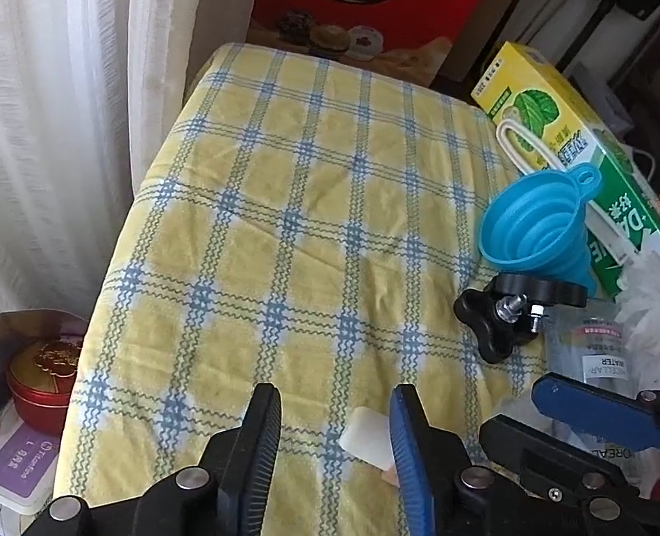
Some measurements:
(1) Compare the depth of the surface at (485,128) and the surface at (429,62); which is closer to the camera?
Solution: The surface at (485,128)
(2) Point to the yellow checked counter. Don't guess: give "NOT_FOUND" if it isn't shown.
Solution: (308,176)
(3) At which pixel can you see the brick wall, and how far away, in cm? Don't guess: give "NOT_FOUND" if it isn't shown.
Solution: NOT_FOUND
